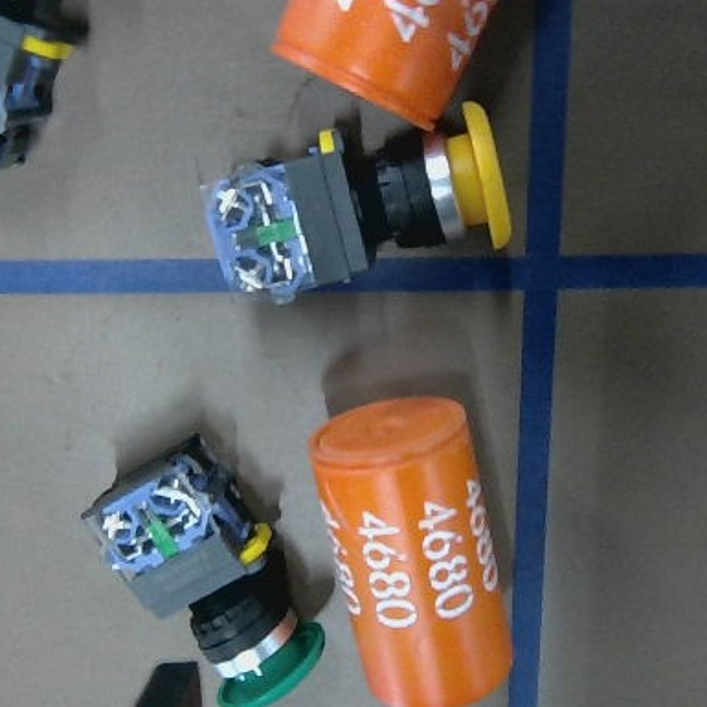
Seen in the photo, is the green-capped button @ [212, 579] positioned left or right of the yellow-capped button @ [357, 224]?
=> left
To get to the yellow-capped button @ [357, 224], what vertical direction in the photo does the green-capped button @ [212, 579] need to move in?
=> up
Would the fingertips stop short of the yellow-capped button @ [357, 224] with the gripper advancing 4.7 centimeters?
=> yep
